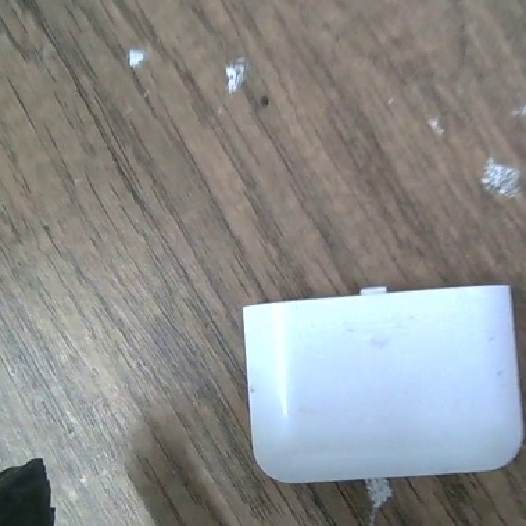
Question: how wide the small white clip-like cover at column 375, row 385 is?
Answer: Approx. 3.7 centimeters.

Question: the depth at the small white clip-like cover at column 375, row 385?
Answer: Approx. 10.6 centimeters.

